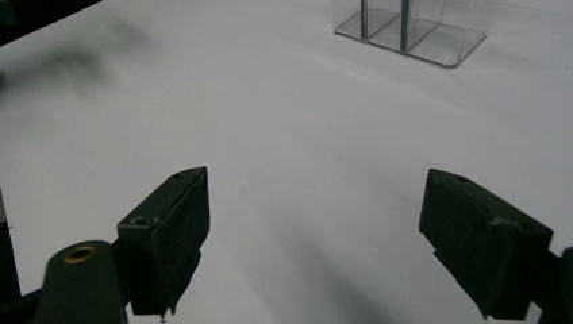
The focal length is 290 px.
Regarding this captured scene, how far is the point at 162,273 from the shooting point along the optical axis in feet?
0.219

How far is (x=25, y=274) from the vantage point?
0.634 ft

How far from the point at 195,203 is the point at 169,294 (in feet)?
0.080

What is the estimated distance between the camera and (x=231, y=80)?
0.921ft

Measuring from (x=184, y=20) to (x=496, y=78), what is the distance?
36.6 cm

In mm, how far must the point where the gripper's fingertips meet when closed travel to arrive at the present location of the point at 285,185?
81

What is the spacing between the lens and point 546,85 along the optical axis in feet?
0.662

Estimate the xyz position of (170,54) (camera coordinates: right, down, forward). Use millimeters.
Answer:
(-134, -125, 340)

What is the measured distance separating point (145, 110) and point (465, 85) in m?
0.276

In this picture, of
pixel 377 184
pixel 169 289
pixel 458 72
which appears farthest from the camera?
pixel 458 72

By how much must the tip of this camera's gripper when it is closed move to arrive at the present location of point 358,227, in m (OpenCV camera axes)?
(0.032, 0.030, 0.052)

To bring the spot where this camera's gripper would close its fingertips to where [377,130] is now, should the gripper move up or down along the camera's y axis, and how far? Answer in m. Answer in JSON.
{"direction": "up", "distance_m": 0.029}

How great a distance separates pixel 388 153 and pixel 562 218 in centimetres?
9.1

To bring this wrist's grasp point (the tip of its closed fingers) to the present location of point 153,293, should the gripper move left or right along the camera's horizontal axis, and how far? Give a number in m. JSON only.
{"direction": "left", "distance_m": 0.040}

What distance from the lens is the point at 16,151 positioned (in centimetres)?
28.3

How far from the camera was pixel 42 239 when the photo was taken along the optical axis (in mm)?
209

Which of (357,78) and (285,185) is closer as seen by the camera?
(285,185)

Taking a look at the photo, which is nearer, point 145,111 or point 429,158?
point 429,158

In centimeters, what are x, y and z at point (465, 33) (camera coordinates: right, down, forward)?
(15.3, -11.0, 24.8)

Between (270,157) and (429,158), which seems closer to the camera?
(429,158)

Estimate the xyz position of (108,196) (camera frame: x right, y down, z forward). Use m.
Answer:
(-0.134, 0.026, 0.221)

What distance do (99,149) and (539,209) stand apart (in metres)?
0.318

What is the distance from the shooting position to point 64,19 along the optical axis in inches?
19.39

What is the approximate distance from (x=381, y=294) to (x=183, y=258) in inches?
4.13

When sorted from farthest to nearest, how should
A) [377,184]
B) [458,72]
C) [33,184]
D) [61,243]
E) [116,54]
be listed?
[116,54], [33,184], [458,72], [61,243], [377,184]

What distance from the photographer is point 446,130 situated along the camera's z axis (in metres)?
0.193

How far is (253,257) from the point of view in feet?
0.547
